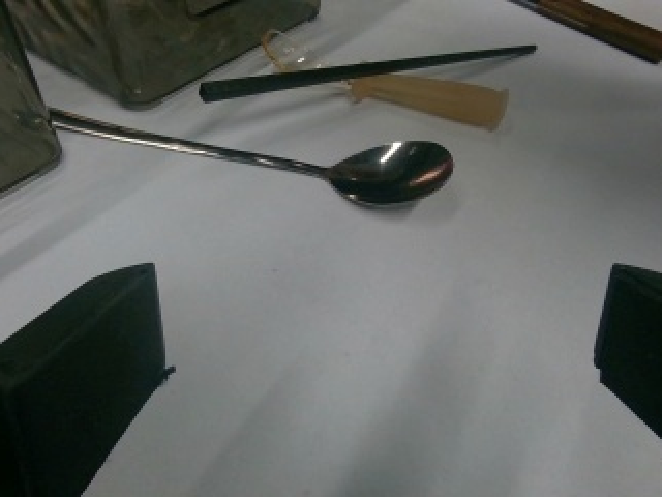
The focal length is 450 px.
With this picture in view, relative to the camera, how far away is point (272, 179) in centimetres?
18.9

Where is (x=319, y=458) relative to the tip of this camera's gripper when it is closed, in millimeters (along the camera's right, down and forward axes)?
(-15, 51, 10)

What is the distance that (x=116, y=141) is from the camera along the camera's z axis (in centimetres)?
19.0

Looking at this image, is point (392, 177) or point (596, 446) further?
point (392, 177)

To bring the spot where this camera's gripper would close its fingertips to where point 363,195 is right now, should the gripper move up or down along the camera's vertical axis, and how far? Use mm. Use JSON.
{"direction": "up", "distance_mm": 28}

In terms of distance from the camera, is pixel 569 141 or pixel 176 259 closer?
pixel 176 259

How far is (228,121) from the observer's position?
20.8 centimetres

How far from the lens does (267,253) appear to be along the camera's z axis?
0.539 ft

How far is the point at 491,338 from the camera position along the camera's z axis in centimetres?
15.5

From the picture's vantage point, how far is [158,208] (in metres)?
0.170

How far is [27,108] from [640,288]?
0.609 feet

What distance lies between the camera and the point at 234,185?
18.4cm

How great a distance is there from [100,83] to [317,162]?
0.343 ft

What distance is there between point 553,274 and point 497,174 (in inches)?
2.27

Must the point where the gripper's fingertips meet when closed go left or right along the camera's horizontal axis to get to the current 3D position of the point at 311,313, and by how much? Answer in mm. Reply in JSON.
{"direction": "left", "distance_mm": 18}

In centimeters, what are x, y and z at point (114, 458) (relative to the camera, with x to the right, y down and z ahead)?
(-5.6, 5.4, 11.6)

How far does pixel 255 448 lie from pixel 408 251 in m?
0.090

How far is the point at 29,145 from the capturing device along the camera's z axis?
0.535 feet

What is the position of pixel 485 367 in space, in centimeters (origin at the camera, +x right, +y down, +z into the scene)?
(5.1, 3.9, 14.7)

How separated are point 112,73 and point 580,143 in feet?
0.766

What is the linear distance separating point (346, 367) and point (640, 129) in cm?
23.7

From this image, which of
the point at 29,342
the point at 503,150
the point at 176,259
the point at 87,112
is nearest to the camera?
the point at 29,342

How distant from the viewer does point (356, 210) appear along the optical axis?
0.184 m

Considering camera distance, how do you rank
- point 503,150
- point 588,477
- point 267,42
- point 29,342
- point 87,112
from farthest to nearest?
point 267,42 > point 503,150 > point 87,112 > point 588,477 > point 29,342

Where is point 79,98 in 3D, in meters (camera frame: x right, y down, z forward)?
(-0.114, -0.068, 0.203)

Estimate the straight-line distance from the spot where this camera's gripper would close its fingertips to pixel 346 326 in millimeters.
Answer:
43

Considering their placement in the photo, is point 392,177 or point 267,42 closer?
point 392,177
